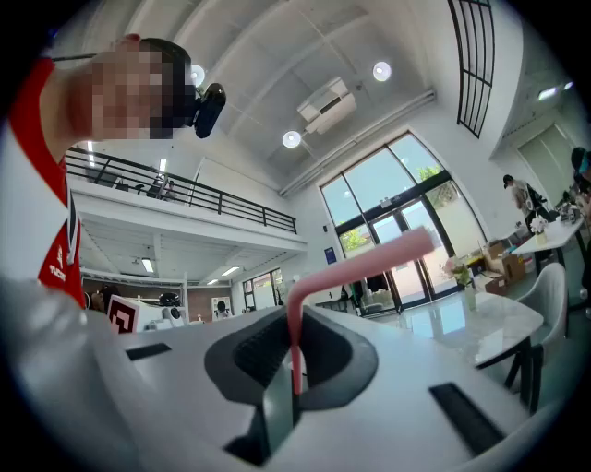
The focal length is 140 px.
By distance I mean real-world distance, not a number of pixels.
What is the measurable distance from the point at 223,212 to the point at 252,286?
4.38 m

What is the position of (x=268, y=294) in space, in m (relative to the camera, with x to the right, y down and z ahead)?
(-1.235, 2.439, 5.450)

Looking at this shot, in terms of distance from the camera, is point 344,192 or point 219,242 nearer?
point 219,242

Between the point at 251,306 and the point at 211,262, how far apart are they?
117.06 inches

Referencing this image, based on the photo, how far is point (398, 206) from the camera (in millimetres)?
3065

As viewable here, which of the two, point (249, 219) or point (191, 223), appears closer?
point (191, 223)

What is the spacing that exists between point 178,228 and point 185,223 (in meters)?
0.15

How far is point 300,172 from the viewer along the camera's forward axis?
4.93 meters

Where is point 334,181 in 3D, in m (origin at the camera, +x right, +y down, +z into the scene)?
(1.243, -1.861, 4.457)

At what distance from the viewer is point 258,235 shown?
10.702 feet

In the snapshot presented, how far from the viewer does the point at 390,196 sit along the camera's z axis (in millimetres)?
3266

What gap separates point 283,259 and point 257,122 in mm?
4566

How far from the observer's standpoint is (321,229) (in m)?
4.15

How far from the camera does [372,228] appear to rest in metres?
3.44

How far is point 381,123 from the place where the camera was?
117.52 inches

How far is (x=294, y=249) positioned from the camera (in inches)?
158.45

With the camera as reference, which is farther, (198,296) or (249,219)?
(198,296)
